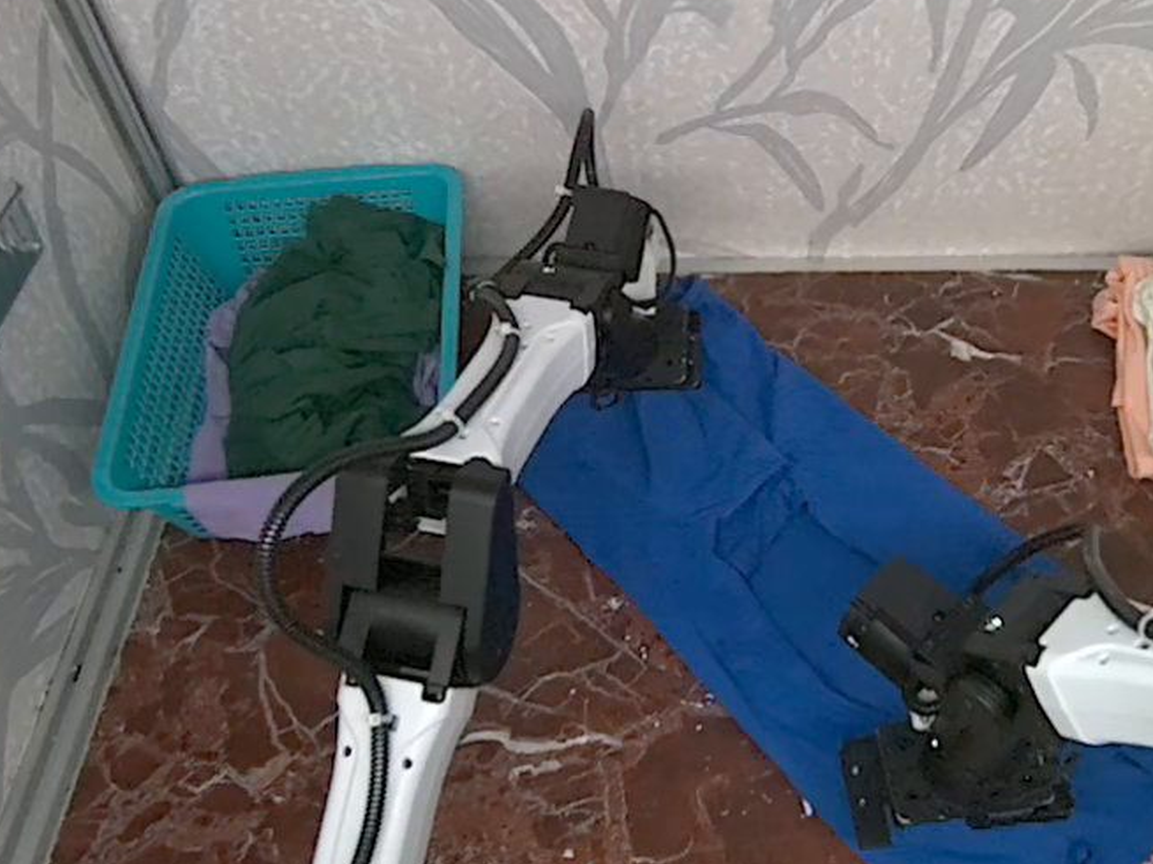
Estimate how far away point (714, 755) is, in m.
0.929
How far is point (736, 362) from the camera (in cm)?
115.4
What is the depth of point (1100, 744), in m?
0.640
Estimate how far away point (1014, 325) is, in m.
1.209
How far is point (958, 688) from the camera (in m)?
0.669
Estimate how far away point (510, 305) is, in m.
0.841
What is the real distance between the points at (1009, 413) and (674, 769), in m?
0.428
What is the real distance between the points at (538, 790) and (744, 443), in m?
0.331
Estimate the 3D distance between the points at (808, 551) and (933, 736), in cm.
26.9
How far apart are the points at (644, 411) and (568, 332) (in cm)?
26.1
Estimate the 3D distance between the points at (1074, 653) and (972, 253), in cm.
71.2
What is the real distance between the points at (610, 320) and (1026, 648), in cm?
37.9
